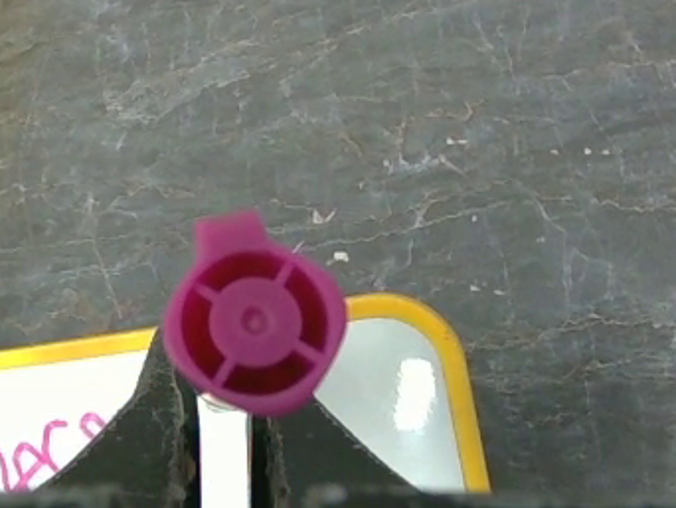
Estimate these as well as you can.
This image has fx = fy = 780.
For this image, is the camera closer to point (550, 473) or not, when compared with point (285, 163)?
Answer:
Yes.
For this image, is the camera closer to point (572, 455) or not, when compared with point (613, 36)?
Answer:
Yes.
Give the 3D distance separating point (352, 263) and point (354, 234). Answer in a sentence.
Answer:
A string stretched from point (352, 263) to point (354, 234) would measure 1.5 centimeters.
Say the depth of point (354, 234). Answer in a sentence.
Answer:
By my estimate, point (354, 234) is 37.0 centimeters from the camera.
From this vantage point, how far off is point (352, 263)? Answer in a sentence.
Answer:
Point (352, 263) sits 36.4 centimeters from the camera.
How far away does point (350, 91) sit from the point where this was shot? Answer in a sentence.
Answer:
Measured from the camera, point (350, 91) is 40.3 centimeters away.
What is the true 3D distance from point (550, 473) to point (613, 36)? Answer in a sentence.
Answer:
Going straight from point (550, 473) to point (613, 36) covers 19.7 centimeters.
